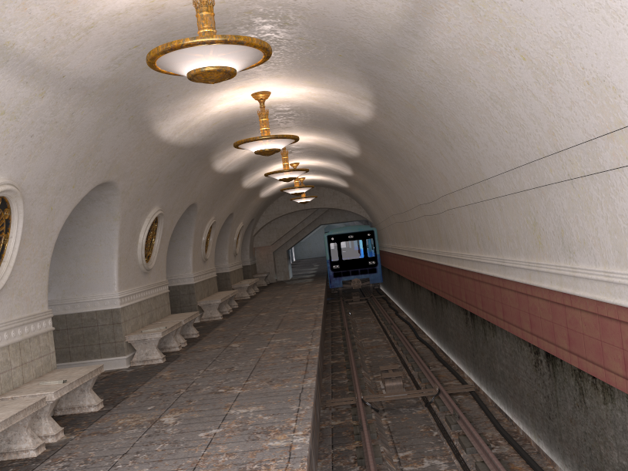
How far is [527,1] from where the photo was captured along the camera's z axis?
168 inches

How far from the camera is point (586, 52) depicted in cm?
413

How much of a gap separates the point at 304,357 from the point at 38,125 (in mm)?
5123

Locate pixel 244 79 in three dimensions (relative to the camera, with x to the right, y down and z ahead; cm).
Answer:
(-95, -214, 938)

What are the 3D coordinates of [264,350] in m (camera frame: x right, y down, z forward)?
(-0.81, 1.89, 11.24)

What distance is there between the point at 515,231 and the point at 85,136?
16.5 ft

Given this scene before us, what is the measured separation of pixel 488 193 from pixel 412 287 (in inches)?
457

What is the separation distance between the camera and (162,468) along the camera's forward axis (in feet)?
18.3

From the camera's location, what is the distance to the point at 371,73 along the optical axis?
8.20 metres

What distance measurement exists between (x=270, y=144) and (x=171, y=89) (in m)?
1.94

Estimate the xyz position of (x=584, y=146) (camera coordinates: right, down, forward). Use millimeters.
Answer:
(1956, -641, 4936)

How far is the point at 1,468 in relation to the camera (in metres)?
6.11

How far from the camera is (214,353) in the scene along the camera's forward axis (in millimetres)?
11523

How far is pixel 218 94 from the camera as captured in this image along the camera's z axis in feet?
32.2

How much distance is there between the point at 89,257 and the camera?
11041 mm

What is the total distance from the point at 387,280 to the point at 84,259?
18661 mm

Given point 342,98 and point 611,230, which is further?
point 342,98

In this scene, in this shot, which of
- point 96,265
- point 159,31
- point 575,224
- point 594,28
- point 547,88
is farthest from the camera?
point 96,265

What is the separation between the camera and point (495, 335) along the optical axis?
970 centimetres

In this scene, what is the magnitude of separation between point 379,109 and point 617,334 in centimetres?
554

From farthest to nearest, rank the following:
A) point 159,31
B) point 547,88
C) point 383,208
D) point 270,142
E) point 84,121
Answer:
point 383,208 → point 270,142 → point 84,121 → point 159,31 → point 547,88

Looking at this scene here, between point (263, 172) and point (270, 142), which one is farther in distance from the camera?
point (263, 172)

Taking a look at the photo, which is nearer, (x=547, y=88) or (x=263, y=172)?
(x=547, y=88)
